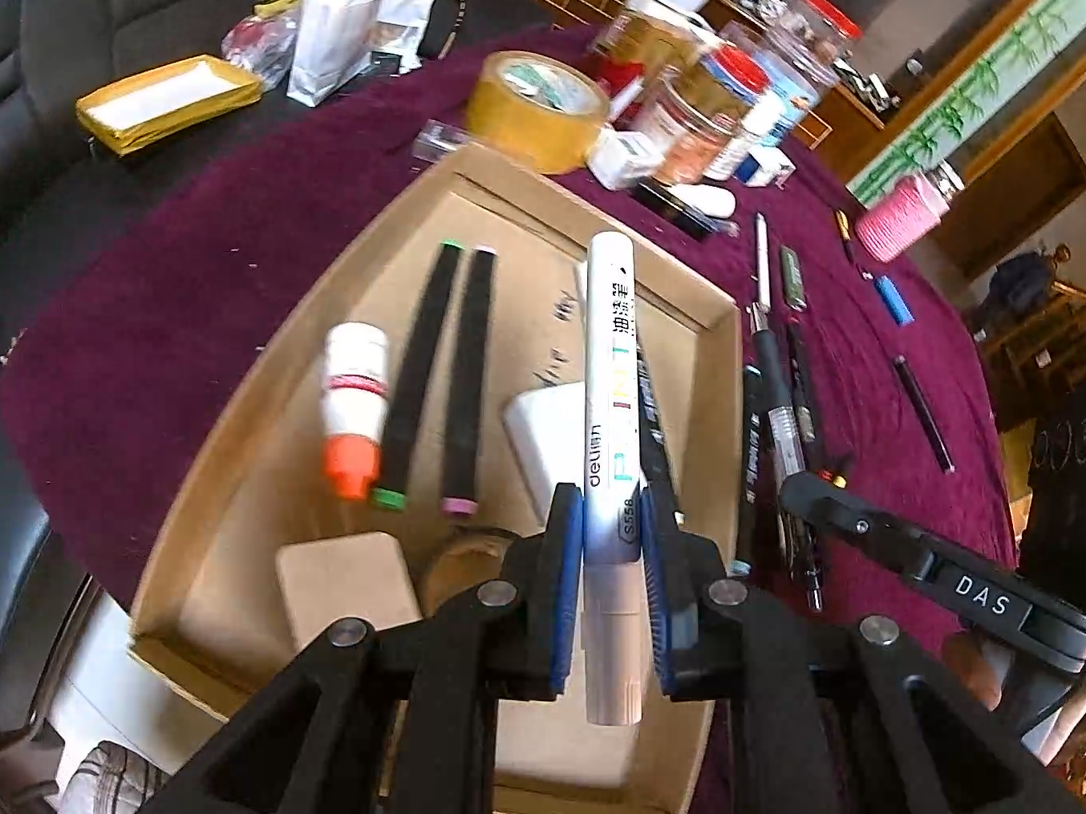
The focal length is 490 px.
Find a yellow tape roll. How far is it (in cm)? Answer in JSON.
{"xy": [539, 109], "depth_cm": 30.5}
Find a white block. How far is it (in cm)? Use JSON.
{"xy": [547, 438], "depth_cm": 20.3}
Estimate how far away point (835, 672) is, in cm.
6.1
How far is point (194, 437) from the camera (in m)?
0.150
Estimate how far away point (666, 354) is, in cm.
31.4
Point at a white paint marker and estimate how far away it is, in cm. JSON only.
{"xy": [613, 406], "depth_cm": 13.3}
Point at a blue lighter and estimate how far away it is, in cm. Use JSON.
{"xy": [893, 300], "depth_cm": 57.8}
